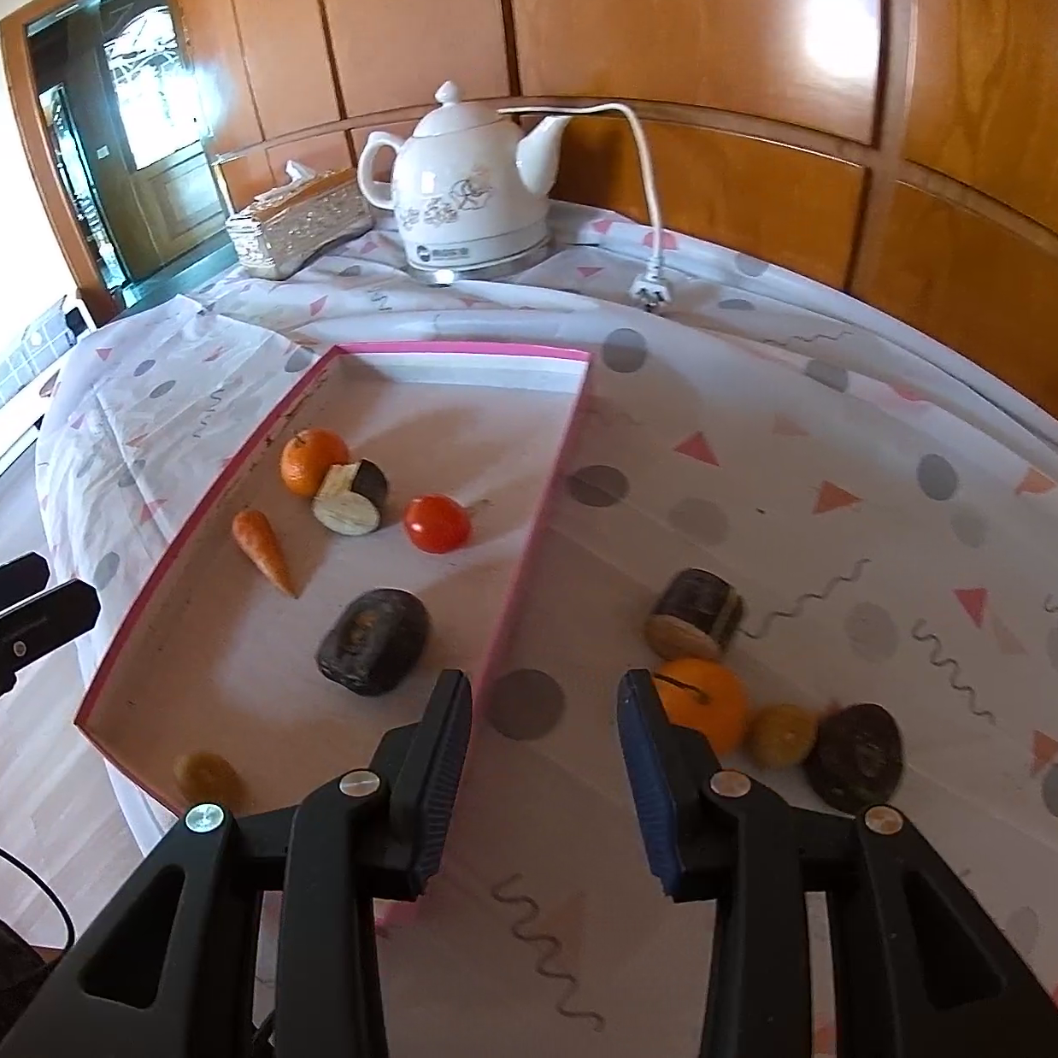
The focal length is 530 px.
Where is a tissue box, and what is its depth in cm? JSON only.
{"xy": [299, 221], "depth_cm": 51.6}
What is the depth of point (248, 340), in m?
0.432
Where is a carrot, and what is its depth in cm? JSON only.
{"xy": [265, 550], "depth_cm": 24.1}
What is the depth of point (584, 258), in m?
0.455
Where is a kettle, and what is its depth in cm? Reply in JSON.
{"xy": [470, 196], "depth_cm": 38.1}
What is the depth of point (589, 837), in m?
0.171
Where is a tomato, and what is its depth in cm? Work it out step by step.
Pixel: (437, 525)
Opposite edges: (404, 531), (470, 517)
Apparent size = sqrt((470 - 404)^2 + (531 - 517)^2) = 67 px
Real size ≈ 3.1 cm
Depth = focal length * real size / apparent size = 530 * 3.1 / 67 = 24.5 cm
